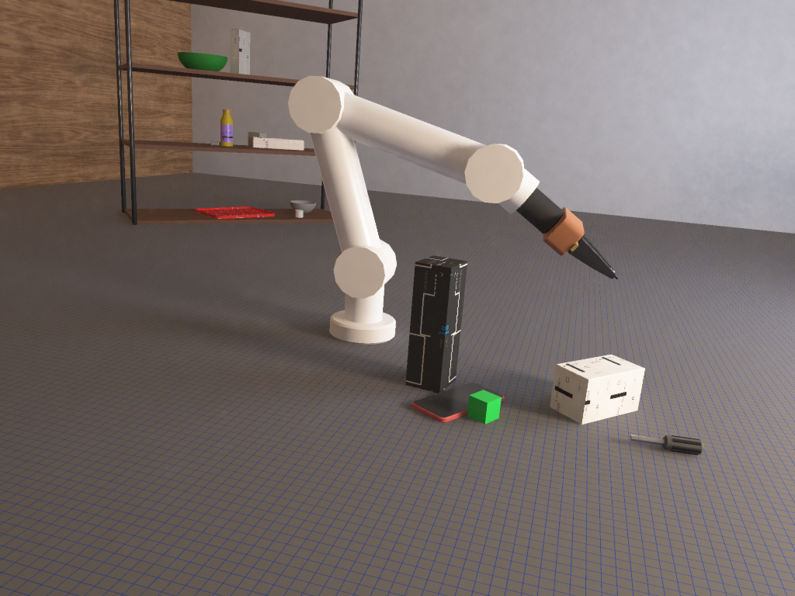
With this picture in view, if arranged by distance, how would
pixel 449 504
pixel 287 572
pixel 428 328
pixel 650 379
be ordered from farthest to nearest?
pixel 650 379 > pixel 428 328 > pixel 449 504 > pixel 287 572

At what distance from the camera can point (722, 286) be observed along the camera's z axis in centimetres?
201.8

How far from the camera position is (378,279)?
4.023 feet

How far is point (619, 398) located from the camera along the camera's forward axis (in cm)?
100.9

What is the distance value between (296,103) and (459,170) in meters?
0.318

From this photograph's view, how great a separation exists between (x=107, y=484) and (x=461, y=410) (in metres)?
0.489

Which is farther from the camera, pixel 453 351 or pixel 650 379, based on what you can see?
pixel 650 379

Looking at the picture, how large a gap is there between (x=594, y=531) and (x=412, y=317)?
444 mm

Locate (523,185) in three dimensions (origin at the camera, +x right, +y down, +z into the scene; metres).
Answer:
(0.221, -0.198, 1.136)

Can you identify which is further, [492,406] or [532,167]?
[532,167]

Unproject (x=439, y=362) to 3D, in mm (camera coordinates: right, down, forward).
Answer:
(67, 103, 1041)

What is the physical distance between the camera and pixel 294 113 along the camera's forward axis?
1.182 meters

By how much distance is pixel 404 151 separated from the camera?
1172 millimetres

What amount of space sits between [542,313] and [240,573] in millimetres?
1099

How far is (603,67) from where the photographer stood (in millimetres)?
3552

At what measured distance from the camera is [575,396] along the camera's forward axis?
3.222ft

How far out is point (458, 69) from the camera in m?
3.767
